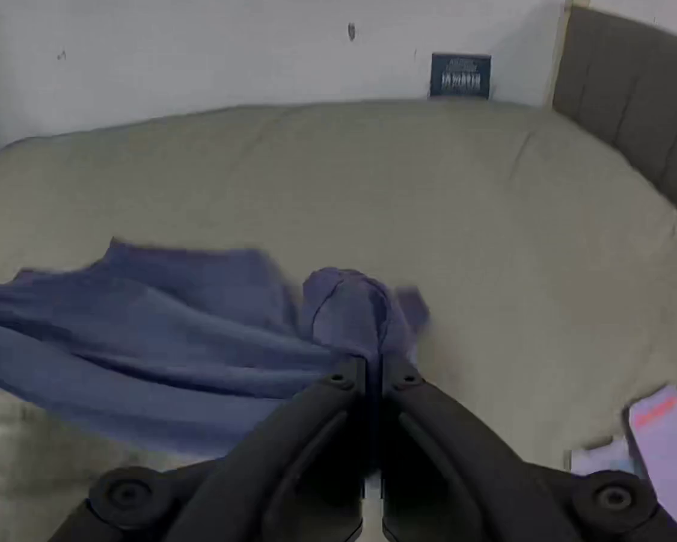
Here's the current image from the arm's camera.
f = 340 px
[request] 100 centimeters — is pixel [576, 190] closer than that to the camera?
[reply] Yes
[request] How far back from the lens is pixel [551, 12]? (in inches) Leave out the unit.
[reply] 25
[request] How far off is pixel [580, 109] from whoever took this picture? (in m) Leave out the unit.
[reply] 0.61
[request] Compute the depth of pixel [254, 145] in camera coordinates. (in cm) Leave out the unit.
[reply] 66
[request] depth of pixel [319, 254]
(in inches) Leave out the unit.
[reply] 17
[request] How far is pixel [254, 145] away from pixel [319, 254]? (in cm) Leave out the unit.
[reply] 36
